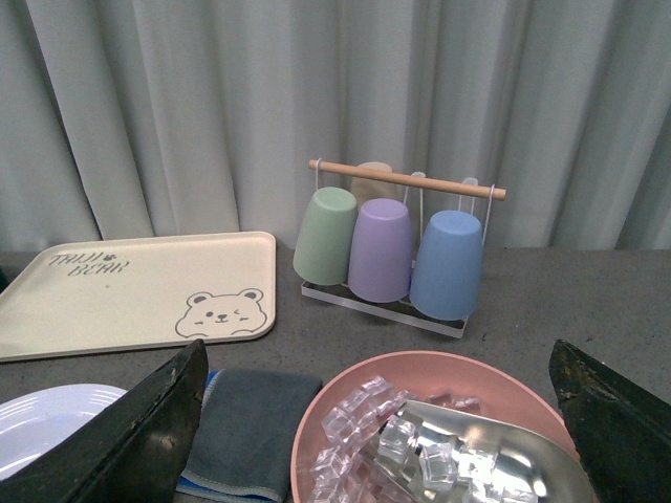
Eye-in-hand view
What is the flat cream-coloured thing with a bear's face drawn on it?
A cutting board or tray
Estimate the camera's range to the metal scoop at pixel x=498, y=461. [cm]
28.6
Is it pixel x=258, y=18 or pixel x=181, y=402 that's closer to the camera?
pixel x=181, y=402
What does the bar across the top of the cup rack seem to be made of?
It seems to be made of wood.
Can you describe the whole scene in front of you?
I'm looking at a dark grey surface with a pale grey curtain behind it. A rack of pastel cups stands towards the back, with a cream board with a bear's face to its left. Nearer to me are a white plate, a dark folded cloth and a pink bowl holding clear cubes and a metal scoop.
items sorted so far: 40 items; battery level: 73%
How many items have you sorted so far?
I have sorted 40 items so far.
